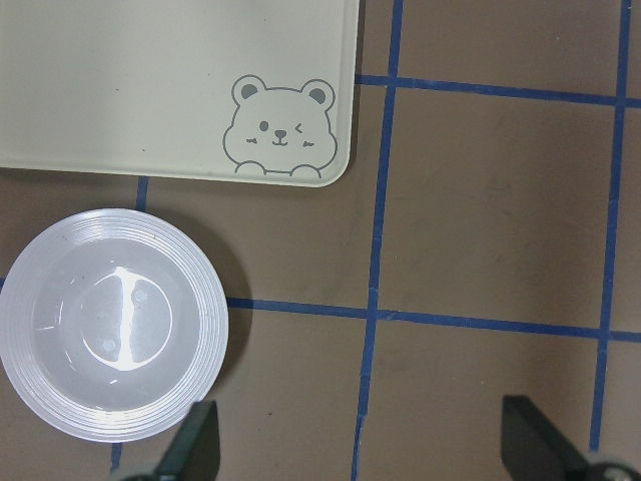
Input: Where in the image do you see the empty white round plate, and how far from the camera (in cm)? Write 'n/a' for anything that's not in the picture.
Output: (110, 351), 46.8 centimetres
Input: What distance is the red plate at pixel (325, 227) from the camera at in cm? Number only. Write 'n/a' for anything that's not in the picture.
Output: n/a
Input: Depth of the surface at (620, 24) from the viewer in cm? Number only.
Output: 48.1
